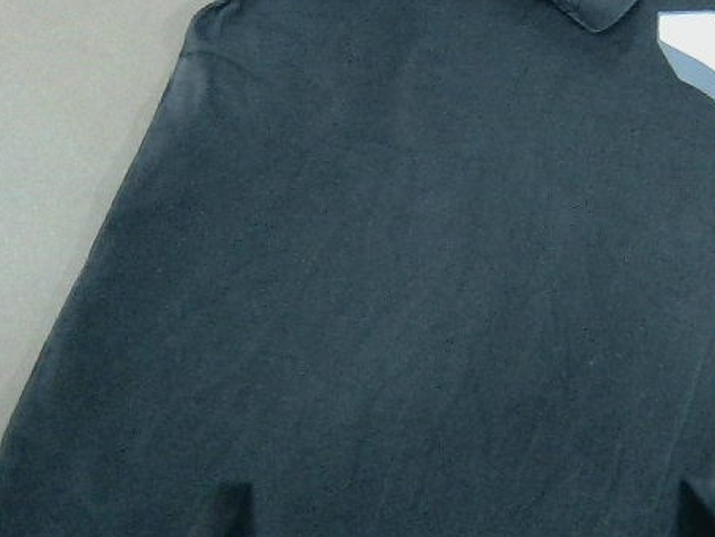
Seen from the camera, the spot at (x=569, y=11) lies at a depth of 0.376 m.
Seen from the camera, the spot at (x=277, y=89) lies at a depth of 0.346 m.
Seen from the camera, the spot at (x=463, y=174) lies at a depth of 0.357 m.
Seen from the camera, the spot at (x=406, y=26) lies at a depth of 0.363 m.
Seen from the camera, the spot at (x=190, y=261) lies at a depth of 0.327 m.
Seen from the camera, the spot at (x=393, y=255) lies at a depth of 0.345 m.
